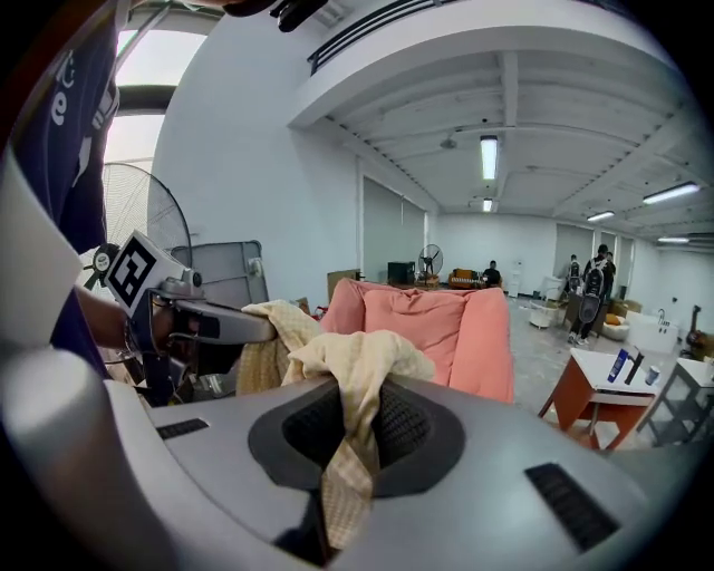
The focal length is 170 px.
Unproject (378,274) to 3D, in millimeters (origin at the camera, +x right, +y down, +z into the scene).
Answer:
(351, -257, 3198)

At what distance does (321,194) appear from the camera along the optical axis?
1852 millimetres

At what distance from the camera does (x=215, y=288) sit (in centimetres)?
102.2

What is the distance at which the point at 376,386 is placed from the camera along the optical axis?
0.277ft

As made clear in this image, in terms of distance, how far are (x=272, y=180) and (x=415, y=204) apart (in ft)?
12.60

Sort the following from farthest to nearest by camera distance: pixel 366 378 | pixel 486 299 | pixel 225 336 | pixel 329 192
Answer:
1. pixel 329 192
2. pixel 486 299
3. pixel 225 336
4. pixel 366 378

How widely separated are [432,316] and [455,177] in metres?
3.98

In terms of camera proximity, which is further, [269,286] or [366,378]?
[269,286]

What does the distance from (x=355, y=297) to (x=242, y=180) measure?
1474 millimetres

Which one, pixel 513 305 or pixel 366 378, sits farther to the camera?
pixel 513 305

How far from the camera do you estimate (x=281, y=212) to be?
4.934ft

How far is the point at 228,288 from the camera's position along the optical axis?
3.587ft

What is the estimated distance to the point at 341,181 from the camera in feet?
6.77

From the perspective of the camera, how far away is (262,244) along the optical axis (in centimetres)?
140.6

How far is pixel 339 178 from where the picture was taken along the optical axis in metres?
2.02

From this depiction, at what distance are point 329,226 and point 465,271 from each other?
15.444 ft

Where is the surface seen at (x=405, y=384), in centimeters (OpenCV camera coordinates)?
(2.4, 5.2, 8.2)
